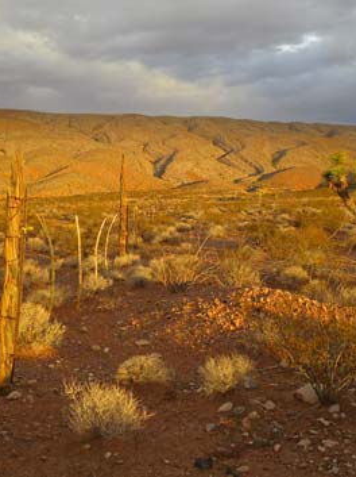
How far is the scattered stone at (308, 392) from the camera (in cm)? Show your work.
Opposite edges: (295, 394), (317, 394)
Physical size ≈ 27.0 cm
Apparent size = 317 − 295 = 22 px
Focal length ≈ 500 px
Distance = focal length × physical size / apparent size = 500 × 27.0 / 22 = 613.6 cm
